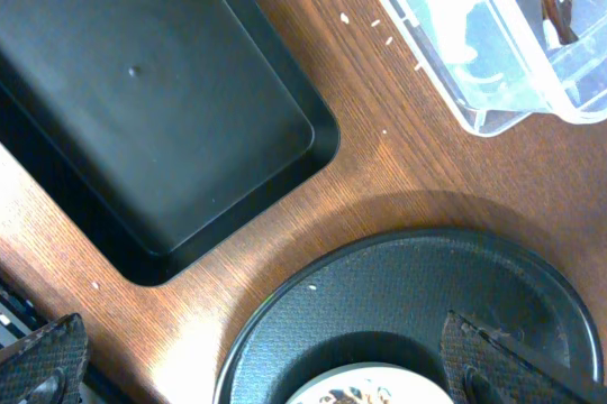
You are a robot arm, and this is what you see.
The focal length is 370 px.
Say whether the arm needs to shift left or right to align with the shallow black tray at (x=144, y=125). left
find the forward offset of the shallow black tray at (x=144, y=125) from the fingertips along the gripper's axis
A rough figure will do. 21cm
